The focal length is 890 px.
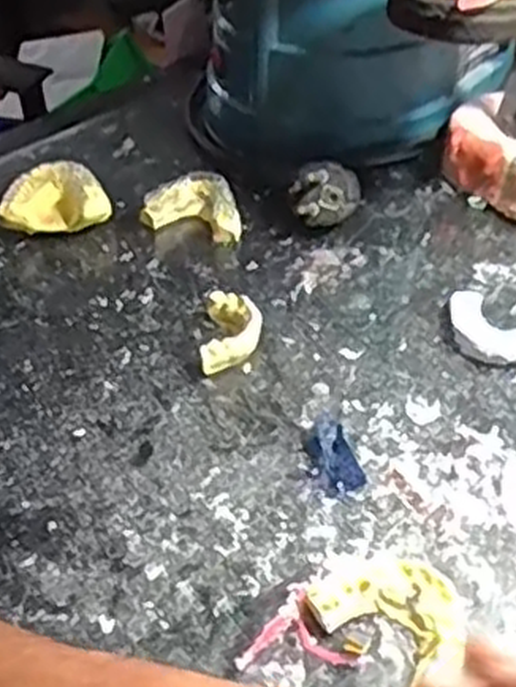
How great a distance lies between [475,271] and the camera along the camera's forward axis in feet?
1.642

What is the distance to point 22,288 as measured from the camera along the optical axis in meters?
0.499

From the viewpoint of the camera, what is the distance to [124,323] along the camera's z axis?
47.4 cm

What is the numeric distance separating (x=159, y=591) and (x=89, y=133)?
393 millimetres

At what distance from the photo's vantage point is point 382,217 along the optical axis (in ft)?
1.790

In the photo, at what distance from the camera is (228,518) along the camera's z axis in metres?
0.375

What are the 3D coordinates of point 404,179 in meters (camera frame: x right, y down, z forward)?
(0.092, -0.102, 0.580)

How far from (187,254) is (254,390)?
12.3 cm

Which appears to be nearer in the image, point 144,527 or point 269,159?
point 144,527

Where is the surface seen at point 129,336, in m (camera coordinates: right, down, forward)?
(-0.068, -0.004, 0.467)

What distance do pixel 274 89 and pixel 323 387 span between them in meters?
0.215

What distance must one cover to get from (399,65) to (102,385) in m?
0.272

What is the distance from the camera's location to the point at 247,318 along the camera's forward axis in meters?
0.458

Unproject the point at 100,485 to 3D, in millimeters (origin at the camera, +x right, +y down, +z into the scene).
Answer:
(-70, 63, 389)

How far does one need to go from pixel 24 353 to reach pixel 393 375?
0.617 ft

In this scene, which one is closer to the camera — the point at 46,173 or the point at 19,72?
the point at 46,173

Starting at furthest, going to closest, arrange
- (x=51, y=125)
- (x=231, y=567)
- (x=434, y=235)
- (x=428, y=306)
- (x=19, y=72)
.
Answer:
(x=19, y=72) → (x=51, y=125) → (x=434, y=235) → (x=428, y=306) → (x=231, y=567)

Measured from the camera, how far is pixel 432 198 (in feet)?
1.859

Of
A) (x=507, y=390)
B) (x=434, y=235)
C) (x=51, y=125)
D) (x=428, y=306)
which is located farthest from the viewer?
(x=51, y=125)

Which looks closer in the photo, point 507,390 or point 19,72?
point 507,390

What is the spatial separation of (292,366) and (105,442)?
0.102 metres

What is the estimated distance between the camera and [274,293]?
1.609 feet

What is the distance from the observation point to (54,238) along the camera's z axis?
532 mm
